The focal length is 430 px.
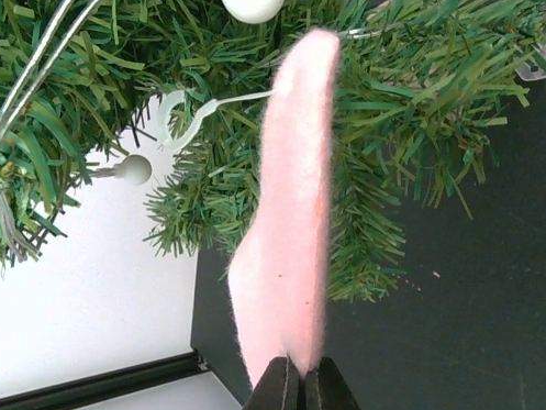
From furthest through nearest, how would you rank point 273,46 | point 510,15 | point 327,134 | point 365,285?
point 365,285 → point 273,46 → point 510,15 → point 327,134

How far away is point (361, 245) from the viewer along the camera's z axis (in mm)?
243

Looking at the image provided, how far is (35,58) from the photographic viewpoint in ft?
0.323

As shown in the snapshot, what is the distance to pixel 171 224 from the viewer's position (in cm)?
24.6

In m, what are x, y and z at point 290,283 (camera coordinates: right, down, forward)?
(0.004, 0.016, 0.088)

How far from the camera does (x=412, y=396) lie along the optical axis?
0.333 meters

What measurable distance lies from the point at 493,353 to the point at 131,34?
28.7 centimetres

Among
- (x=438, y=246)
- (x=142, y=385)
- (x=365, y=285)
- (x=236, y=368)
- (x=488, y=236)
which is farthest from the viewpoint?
(x=142, y=385)

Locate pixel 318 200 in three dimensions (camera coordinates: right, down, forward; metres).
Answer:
(0.009, -0.001, 0.082)

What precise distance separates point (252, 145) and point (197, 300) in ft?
1.703

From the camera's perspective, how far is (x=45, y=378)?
0.607 metres

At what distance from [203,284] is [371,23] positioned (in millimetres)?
543

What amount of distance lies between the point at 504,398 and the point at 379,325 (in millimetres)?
114

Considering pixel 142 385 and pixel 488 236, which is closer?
pixel 488 236

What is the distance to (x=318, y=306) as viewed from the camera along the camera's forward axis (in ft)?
0.276

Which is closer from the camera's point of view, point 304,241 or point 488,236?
point 304,241

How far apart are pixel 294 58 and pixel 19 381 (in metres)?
0.669

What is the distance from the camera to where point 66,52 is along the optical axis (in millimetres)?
105

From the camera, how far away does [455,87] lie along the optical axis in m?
0.094

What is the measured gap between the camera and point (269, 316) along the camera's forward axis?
99 mm

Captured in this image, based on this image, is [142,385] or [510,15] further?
[142,385]

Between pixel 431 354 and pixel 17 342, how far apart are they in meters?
0.528

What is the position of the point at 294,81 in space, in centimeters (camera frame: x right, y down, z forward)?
(0.4, -2.3, 8.4)
